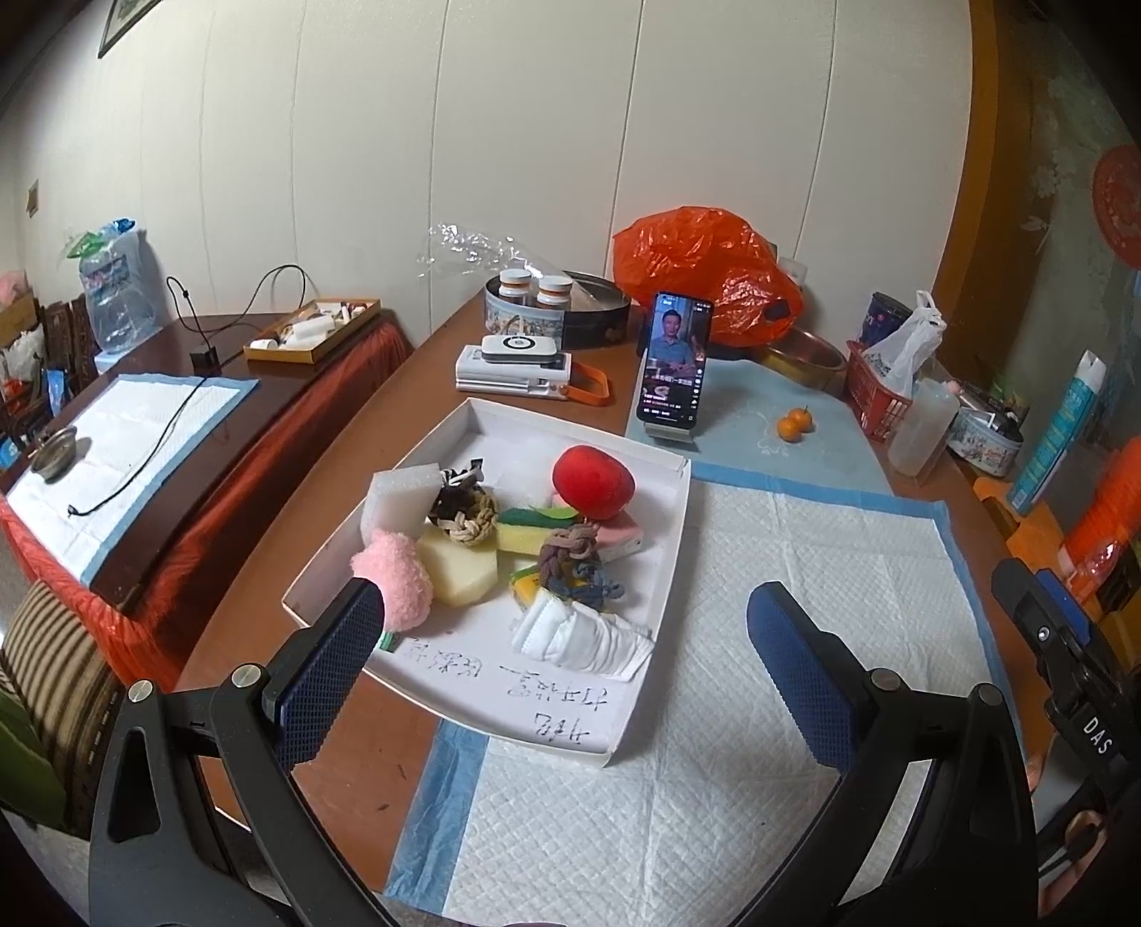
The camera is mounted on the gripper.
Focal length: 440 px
When the pale yellow sponge at (465, 574) and the white cloth at (568, 635) are compared by distance to the camera, the closer is the white cloth.
To grasp the red plush ball, the gripper must open about 6 centimeters.
The segment joining the red plush ball at (588, 478) and the white cloth at (568, 635) has a length of 12 centimeters.
From the lens, the red plush ball is about 34 centimeters away.
